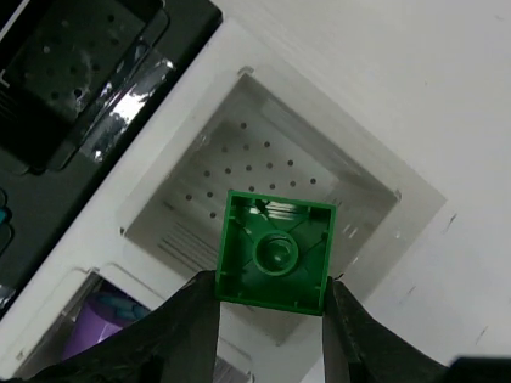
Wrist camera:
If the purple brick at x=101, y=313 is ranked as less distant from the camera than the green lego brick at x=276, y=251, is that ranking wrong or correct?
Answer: wrong
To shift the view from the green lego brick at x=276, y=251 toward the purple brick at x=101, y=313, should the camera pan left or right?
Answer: left
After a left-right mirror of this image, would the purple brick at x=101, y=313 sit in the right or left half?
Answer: right
